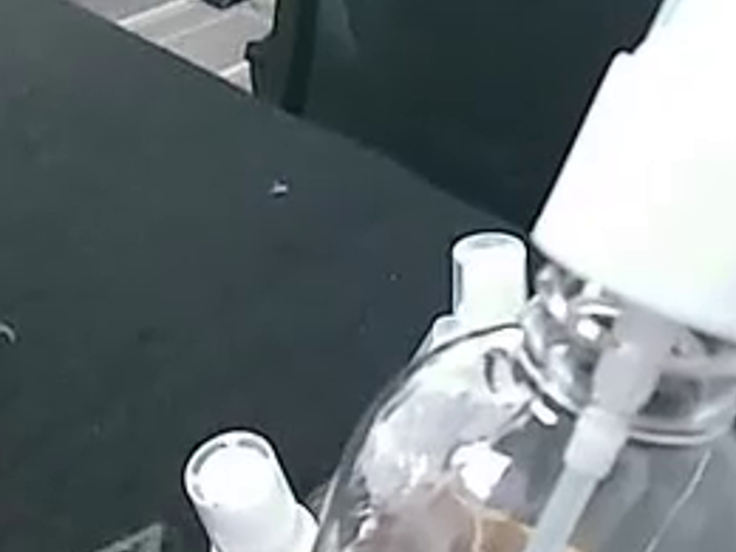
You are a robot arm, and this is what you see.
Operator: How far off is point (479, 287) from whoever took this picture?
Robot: Point (479, 287) sits about 29.6 centimetres away.
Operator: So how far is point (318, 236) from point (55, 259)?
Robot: That's roughly 10.3 centimetres.
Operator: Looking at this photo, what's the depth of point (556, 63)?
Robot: Roughly 75.5 centimetres from the viewpoint.
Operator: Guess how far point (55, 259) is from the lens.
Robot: Around 47.9 centimetres.
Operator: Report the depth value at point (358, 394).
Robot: Roughly 44.5 centimetres.
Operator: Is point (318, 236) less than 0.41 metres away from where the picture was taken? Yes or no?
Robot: no
